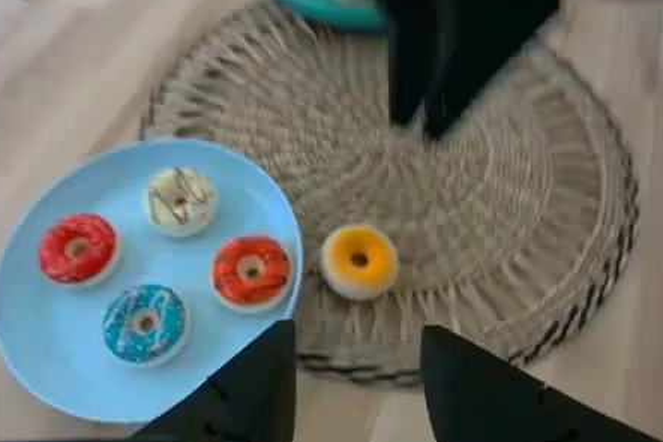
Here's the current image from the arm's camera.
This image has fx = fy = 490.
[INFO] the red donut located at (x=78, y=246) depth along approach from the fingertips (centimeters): 19.5
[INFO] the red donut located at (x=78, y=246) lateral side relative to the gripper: left
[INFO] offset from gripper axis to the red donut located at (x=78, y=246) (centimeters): left by 16.5, down by 4.2
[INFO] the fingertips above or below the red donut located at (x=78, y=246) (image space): below
